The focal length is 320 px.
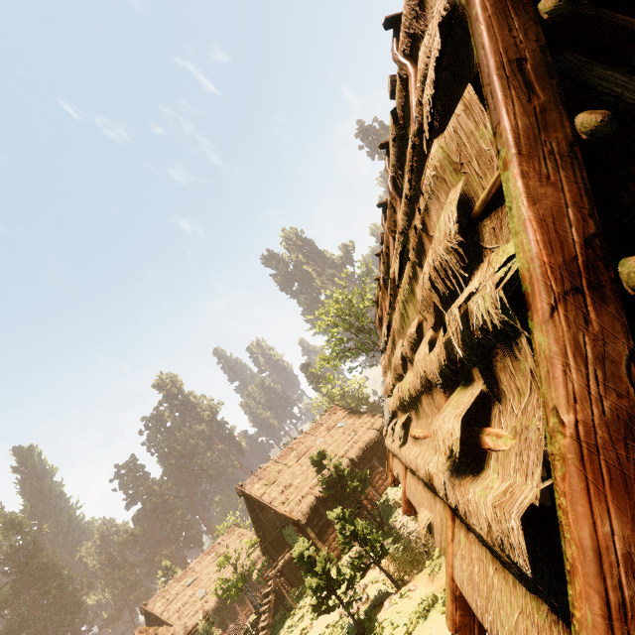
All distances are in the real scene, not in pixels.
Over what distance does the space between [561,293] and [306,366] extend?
6954cm

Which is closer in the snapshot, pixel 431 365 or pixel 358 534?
pixel 431 365

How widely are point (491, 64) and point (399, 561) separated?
20405 mm

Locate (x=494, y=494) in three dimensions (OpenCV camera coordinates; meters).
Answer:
(0.93, 0.93, 1.66)

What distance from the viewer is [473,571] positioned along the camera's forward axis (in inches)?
94.6

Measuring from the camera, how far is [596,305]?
1.38 metres

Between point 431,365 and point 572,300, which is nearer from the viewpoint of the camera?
point 572,300

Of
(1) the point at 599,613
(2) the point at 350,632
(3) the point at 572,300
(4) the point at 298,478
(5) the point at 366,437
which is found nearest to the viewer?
(1) the point at 599,613

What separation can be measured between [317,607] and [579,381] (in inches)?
569

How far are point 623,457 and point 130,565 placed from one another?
8678 centimetres

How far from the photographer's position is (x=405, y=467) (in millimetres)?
6734

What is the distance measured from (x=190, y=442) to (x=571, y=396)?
85.9m

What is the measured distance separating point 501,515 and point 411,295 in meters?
3.58

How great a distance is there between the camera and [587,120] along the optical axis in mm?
1683

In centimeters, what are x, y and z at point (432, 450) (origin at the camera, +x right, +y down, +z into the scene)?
(135, 157, 373)

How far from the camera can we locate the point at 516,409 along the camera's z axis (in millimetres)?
1738

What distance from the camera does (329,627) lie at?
1406cm

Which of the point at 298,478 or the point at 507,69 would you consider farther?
the point at 298,478

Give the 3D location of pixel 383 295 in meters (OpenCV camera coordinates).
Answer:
(2.17, -0.74, 10.46)

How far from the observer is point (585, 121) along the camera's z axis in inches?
66.4

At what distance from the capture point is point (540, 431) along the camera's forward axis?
1.45 metres

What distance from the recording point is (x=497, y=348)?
1.87m

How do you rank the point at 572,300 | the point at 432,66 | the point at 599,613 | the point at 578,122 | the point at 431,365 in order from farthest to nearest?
1. the point at 431,365
2. the point at 432,66
3. the point at 578,122
4. the point at 572,300
5. the point at 599,613
